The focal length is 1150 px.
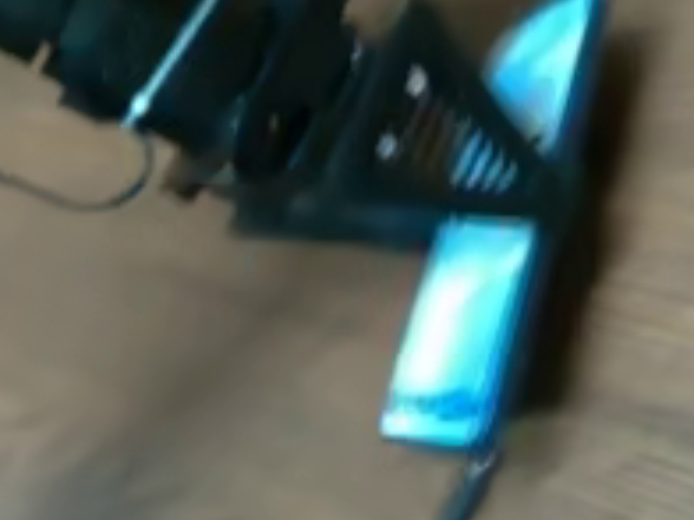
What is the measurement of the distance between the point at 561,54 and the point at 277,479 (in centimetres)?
20.0

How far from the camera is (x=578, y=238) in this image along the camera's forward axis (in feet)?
1.283

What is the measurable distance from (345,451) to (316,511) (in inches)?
0.98

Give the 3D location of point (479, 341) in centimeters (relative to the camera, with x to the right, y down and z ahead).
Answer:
(4.1, 2.5, 35.7)

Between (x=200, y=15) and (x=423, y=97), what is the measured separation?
0.069 metres

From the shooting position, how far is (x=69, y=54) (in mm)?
331

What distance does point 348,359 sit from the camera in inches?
17.70

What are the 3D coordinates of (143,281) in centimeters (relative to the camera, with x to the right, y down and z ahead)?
(-9.9, 1.0, 56.1)

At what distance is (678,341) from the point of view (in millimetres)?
353

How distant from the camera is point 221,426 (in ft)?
1.601

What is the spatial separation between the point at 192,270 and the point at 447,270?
0.628 ft

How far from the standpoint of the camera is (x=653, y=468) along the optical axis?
1.137 ft

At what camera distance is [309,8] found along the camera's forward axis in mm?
330

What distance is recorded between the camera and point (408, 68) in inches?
12.87

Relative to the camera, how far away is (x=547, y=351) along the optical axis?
38.6 cm

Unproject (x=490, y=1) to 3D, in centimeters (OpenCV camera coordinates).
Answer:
(5.7, -10.4, 45.4)

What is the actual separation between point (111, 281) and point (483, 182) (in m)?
0.284
